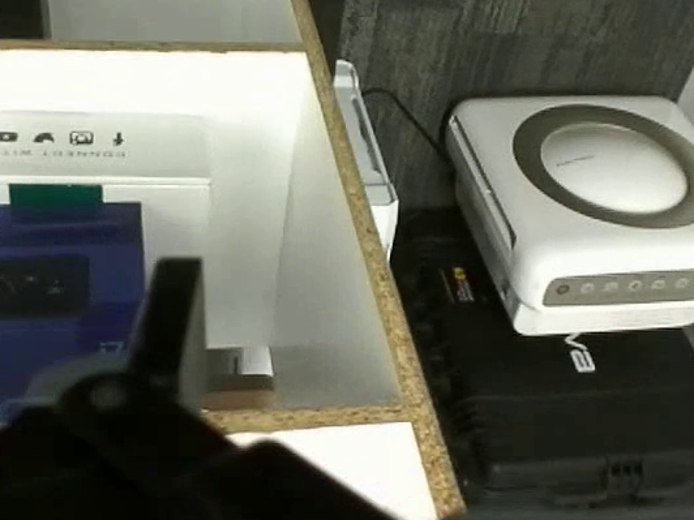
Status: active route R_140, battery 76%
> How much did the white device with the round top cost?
The photo can't tell me what it cost.
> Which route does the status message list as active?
The active route is R_140.
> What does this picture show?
It shows a white shelving unit with exposed particle-board edges holding a blue and white box, beside a white device with a round top resting on a black case, with a blurry dark gripper in the foreground.
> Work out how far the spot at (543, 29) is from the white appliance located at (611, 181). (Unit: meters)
0.30
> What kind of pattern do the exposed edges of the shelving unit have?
Speckled tan and brown
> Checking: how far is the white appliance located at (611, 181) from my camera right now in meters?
1.60
